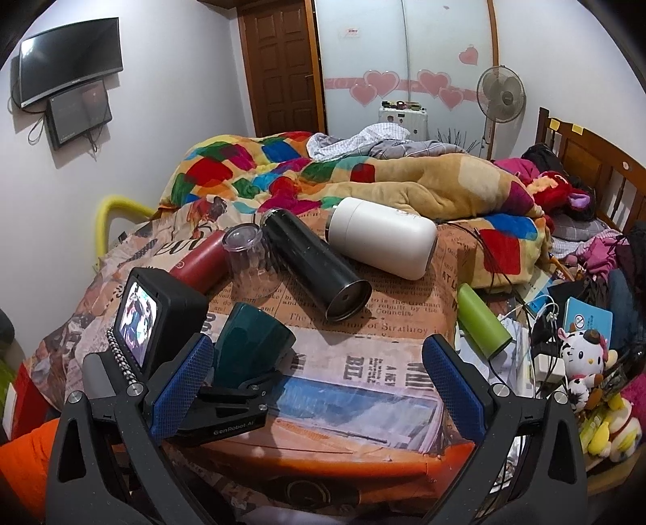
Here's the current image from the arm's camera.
Operator: What's the range from the camera to the teal cup at (x=252, y=347)? Answer in a sentence.
Robot: The z-distance from the camera to the teal cup at (x=252, y=347) is 8.5in.
Operator: Depth of the green bottle at (x=483, y=319) from the viewer? Answer in a sentence.
Robot: The estimated depth of the green bottle at (x=483, y=319) from the camera is 15.1in.
Operator: If I'm looking through this camera, how far away is the spot at pixel (x=144, y=133)? Answer in a sentence.
Robot: Relative to the camera, the spot at pixel (x=144, y=133) sits at a depth of 47.2in.
Operator: what is distance of the spot at pixel (x=193, y=132) to the camera
Answer in a sentence.
Robot: Measured from the camera, the spot at pixel (x=193, y=132) is 67.0in away.
Operator: Compute the depth of the spot at pixel (x=263, y=133) in camera coordinates. Answer in a sentence.
Robot: By my estimate, the spot at pixel (x=263, y=133) is 103.0in from the camera.
Operator: Work out which of the spot at pixel (x=116, y=199) and the spot at pixel (x=283, y=111) is closer to the camera. Answer in a sentence.
Robot: Of the spot at pixel (x=116, y=199) and the spot at pixel (x=283, y=111), the lower depth value goes to the spot at pixel (x=116, y=199).
Operator: Distance from camera to the spot at pixel (x=141, y=212) minus distance to the spot at pixel (x=345, y=155): what is it? Answer in a sentence.
Robot: The depth of the spot at pixel (x=141, y=212) exceeds that of the spot at pixel (x=345, y=155) by 17.2in.
